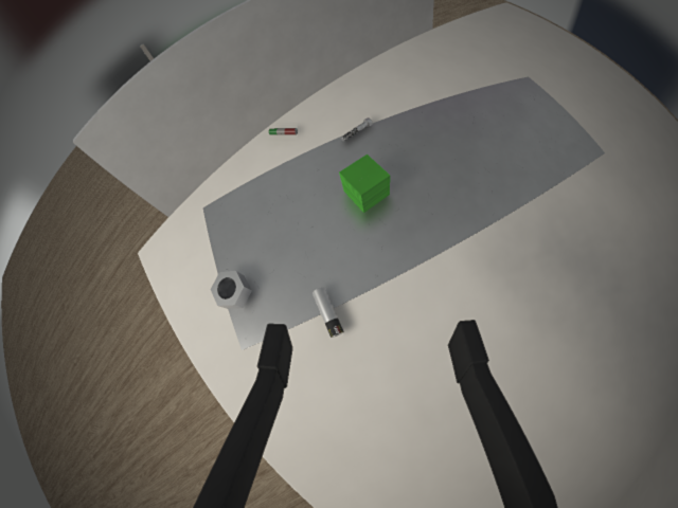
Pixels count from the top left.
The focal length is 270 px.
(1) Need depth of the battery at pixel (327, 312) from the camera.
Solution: About 261 mm.
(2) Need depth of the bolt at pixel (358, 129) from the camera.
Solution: About 343 mm.
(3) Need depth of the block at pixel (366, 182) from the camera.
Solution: About 275 mm.
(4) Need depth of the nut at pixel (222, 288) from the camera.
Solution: About 293 mm.
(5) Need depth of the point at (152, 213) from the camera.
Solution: About 1589 mm.
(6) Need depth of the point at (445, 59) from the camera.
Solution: About 396 mm.
